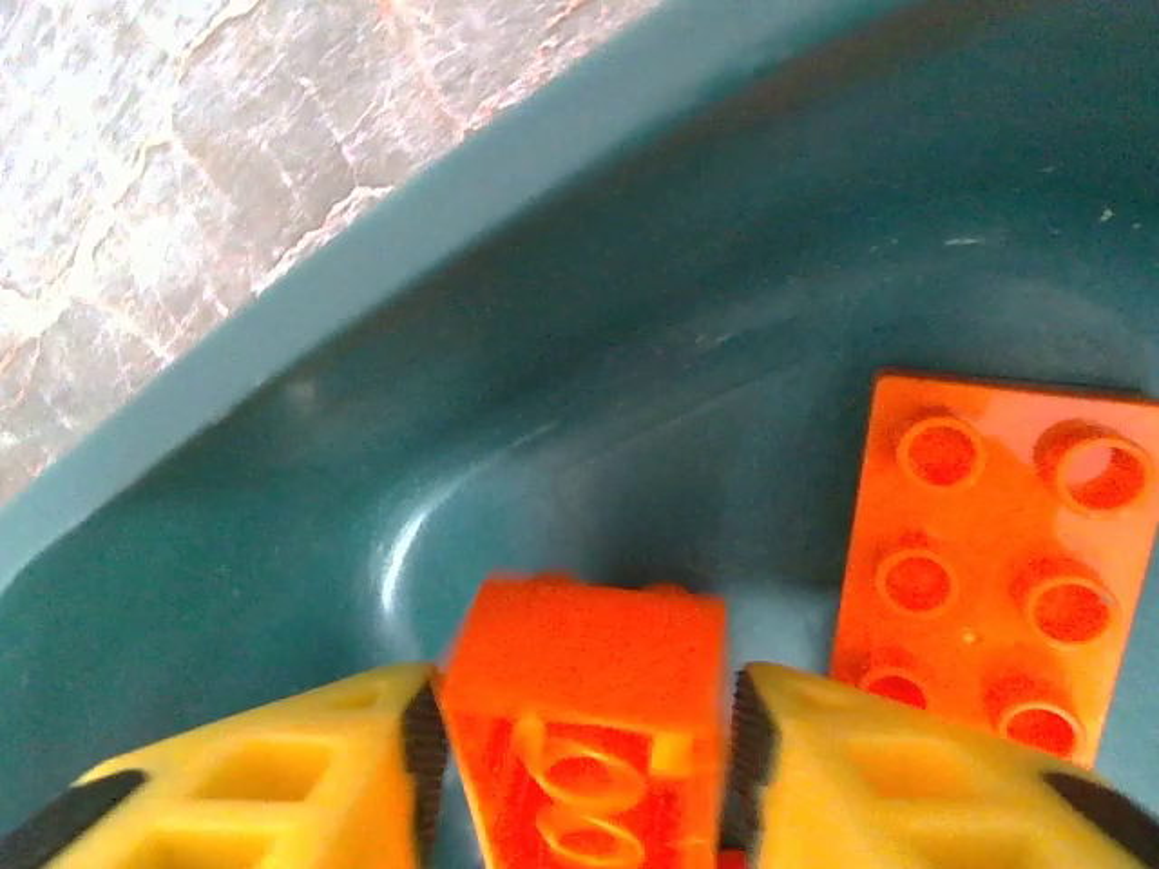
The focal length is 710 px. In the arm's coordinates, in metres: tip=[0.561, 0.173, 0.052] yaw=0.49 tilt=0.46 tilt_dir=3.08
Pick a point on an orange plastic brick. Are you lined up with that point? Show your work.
Orange plastic brick: at (580, 661)
Going straight down, the gripper lands at: (589, 694)
Gap right in the image ≈ 0.001 m
Gap up in the image ≈ 0.008 m
Image right, in the arm's axes = (cos(yaw), sin(yaw)) = (cos(0.49), sin(0.49)) = (0.882, 0.471)
Image up, in the arm's axes = (-sin(yaw), cos(yaw)) = (-0.471, 0.882)
Move = gap right · image right + gap up · image up = 0.001 · (0.882, 0.471) + 0.008 · (-0.471, 0.882) = (-0.003, 0.008) m
Goal = tip + move = (0.561, 0.173) + (-0.003, 0.008) = (0.558, 0.181) m
Distance to move = √((-0.003)² + 0.008²) = 0.009 m
Lined up (within 0.02 m)? 0.009 < 0.02, so yes
